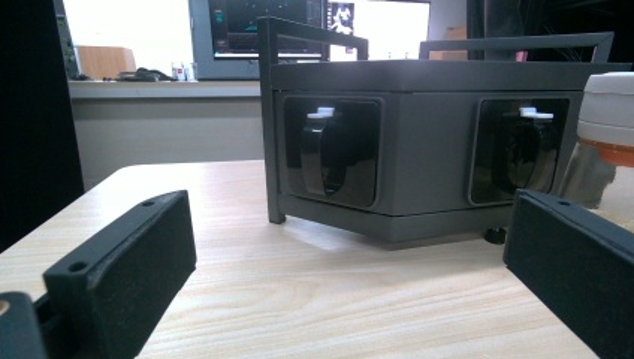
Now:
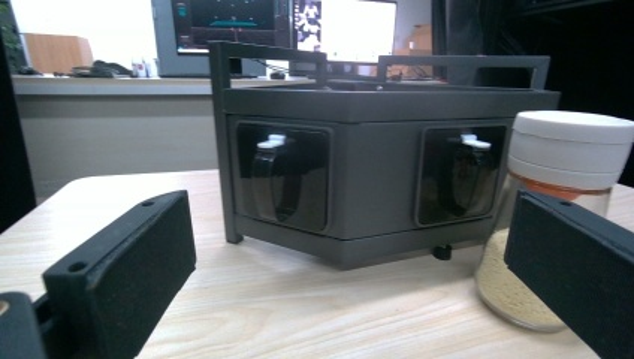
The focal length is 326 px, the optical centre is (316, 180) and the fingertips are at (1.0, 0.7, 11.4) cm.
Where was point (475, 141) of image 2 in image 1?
[536, 113]
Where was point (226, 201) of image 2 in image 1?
[270, 179]
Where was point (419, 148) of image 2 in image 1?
[474, 121]
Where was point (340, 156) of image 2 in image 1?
[391, 127]
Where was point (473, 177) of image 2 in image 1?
[531, 153]
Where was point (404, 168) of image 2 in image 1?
[457, 142]
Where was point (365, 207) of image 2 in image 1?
[415, 181]
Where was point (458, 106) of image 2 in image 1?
[516, 76]
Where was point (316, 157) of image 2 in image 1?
[365, 129]
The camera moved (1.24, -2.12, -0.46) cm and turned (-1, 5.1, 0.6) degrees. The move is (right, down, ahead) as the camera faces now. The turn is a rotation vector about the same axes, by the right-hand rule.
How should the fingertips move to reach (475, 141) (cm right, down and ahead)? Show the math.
In image 1: (536, 113)
Lens distortion: small
Corrected for the turn = (536, 113) rotated by (1, -5.1, -0.6) degrees = (496, 109)
Shift in y = 109 - 141 = -32 px
Pixels from centre = 109 - 180 = -71 px
Depth = (focal length · move down - pixels from centre · move ahead) / shift = (326 · (-2.12) - (-71) · (-0.46)) / (-32) = (-691.12 - 32.66) / (-32) = -723.78 / (-32) = 22.6 cm
Right of the camera = (x - centre x) · depth / focal length = (475 - 316) · 22.6 / 326 = 11.0 cm
Down from the camera = (y - centre y) · depth / focal length = (141 - 180) · 22.6 / 326 = -2.7 cm
Offset = (right, down, depth) - fingertips = (11.0, -2.7, 22.6) - (1.0, 0.7, 11.4) = (10.0, -3.4, 11.2) cm
Between the fingers? no
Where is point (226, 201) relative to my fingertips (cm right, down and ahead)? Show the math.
In image 1: (270, 179)
Lens distortion: small
Corrected for the turn = (270, 179) rotated by (1, -5.1, -0.6) degrees = (240, 174)
Shift in y = 174 - 201 = -27 px
Pixels from centre = 174 - 180 = -6 px
Depth = (focal length · move down - pixels from centre · move ahead) / shift = (326 · (-2.12) - (-6) · (-0.46)) / (-27) = (-691.12 - 2.76) / (-27) = -693.88 / (-27) = 25.7 cm
Right of the camera = (x - centre x) · depth / focal length = (226 - 316) · 25.7 / 326 = -7.1 cm
Down from the camera = (y - centre y) · depth / focal length = (201 - 180) · 25.7 / 326 = 1.7 cm
Offset = (right, down, depth) - fingertips = (-7.1, 1.7, 25.7) - (1.0, 0.7, 11.4) = (-8.1, 1.0, 14.3) cm
Between the fingers? no
